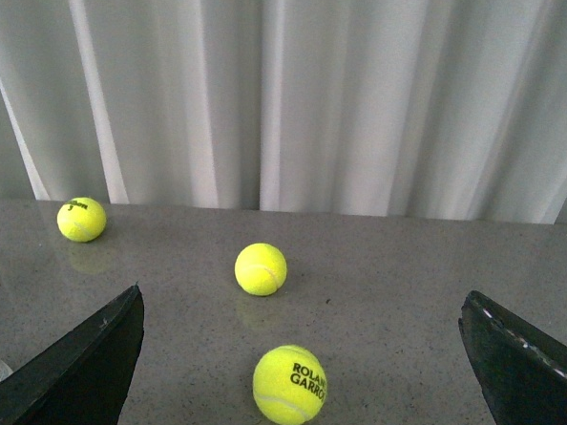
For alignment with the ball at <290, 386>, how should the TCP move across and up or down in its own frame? right 14 millimetres, down 219 millimetres
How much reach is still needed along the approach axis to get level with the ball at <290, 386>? ~130 millimetres
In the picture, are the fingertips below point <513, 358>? no
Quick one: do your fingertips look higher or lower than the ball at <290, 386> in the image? higher
